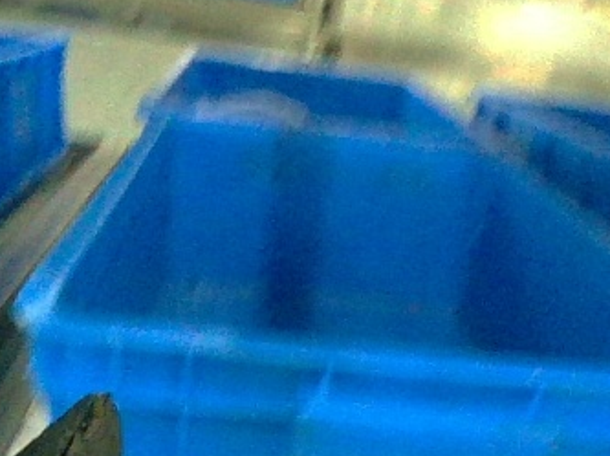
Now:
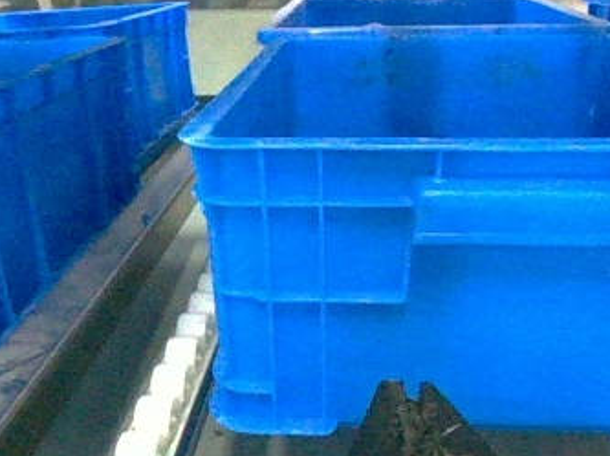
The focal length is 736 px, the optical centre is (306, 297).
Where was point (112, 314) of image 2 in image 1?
out of view
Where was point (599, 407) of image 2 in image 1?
out of view
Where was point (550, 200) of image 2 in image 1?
[446, 433]
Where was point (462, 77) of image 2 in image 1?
[352, 182]
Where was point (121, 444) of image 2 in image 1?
out of view
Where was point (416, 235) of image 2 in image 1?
out of view
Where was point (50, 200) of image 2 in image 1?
out of view
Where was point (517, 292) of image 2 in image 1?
out of view
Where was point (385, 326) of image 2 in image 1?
out of view
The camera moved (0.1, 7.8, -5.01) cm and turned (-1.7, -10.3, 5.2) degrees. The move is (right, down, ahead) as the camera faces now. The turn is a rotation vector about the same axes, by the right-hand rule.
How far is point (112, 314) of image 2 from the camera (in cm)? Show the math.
Same point in image 1: out of view, so can't triangulate
Estimated depth ≈ 54.2 cm
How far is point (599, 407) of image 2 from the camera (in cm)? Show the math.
Same point in image 1: out of view, so can't triangulate
Estimated depth ≈ 37.8 cm
